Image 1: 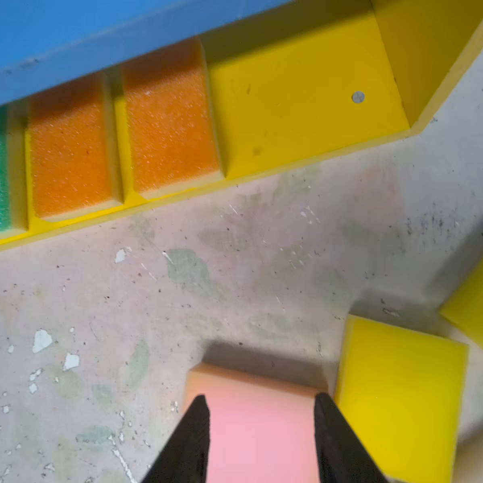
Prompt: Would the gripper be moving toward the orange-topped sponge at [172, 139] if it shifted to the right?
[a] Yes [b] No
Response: b

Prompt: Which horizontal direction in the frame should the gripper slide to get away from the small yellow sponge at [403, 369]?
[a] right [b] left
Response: b

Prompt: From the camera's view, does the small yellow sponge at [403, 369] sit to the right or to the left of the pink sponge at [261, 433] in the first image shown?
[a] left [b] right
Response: b

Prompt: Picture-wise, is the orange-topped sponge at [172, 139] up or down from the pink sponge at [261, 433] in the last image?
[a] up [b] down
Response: a

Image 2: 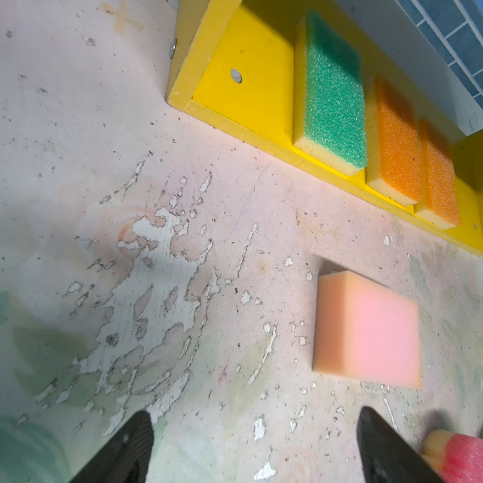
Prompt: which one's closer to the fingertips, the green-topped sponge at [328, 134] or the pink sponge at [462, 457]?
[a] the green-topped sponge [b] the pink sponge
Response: a

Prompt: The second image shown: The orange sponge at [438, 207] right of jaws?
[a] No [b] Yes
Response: b

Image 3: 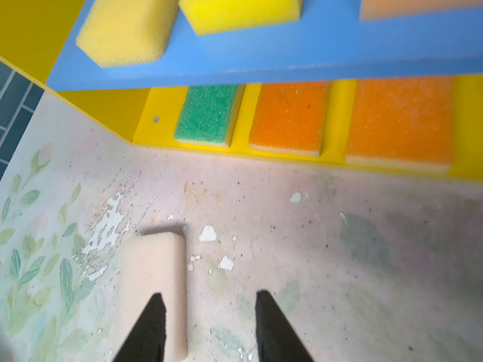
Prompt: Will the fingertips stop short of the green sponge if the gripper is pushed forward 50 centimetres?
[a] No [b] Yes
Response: a

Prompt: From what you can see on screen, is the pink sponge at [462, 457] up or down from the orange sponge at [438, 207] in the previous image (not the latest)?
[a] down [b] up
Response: a

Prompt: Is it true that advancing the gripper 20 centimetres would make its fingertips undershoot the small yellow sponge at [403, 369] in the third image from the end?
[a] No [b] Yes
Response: a

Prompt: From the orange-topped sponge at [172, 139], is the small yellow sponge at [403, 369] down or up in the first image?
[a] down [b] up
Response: a

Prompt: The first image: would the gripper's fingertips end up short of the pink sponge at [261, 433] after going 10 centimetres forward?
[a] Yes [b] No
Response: b

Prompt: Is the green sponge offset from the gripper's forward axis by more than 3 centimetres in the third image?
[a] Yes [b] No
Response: b

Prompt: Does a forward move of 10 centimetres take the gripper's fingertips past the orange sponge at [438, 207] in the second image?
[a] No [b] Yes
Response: a

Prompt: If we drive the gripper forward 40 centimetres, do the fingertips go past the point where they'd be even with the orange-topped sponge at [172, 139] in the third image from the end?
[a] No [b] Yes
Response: b

